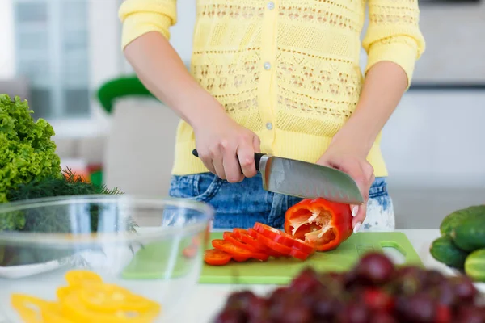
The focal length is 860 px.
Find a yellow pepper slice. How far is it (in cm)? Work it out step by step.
Pixel: (115, 299)
Edge pixels: (79, 295), (159, 306)
Apparent span = sqrt((159 - 79)**2 + (306 - 295)**2) = 81 px
Actual span ~ 7.3 cm
Distance from the camera = focal length * actual span / apparent span = 860 * 7.3 / 81 = 77.5 cm
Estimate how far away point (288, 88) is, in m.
1.29
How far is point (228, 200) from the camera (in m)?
1.29
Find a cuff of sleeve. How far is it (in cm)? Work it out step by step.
Pixel: (394, 56)
Edge pixels: (369, 51), (415, 60)
Apparent span = sqrt((415 - 369)**2 + (60 - 51)**2) = 47 px
Actual span ~ 7.4 cm
Distance from the camera = focal length * actual span / apparent span = 860 * 7.4 / 47 = 135.4 cm
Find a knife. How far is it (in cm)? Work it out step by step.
Pixel: (305, 180)
Edge pixels: (192, 151), (360, 195)
Apparent span = sqrt((360 - 192)**2 + (195 - 151)**2) = 174 px
Actual span ~ 22.7 cm
Distance from the camera = focal length * actual span / apparent span = 860 * 22.7 / 174 = 112.2 cm
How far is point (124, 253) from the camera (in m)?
0.77
